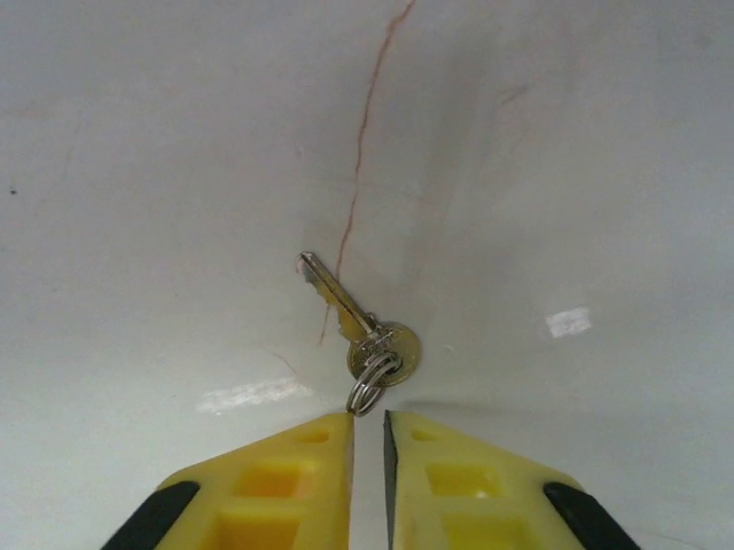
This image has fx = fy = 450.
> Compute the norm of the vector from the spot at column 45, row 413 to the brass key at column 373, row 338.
Roughly 0.086 m.
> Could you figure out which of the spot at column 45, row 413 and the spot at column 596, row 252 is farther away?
The spot at column 45, row 413.
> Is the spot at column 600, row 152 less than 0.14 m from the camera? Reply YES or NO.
YES.
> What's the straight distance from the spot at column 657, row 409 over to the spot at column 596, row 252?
Roughly 0.040 m.
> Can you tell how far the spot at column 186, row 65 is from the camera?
Roughly 0.081 m.
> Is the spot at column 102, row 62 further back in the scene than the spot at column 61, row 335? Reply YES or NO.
NO.
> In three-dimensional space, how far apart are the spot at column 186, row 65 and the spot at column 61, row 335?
Roughly 0.068 m.
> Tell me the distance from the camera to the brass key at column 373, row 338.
Roughly 0.096 m.
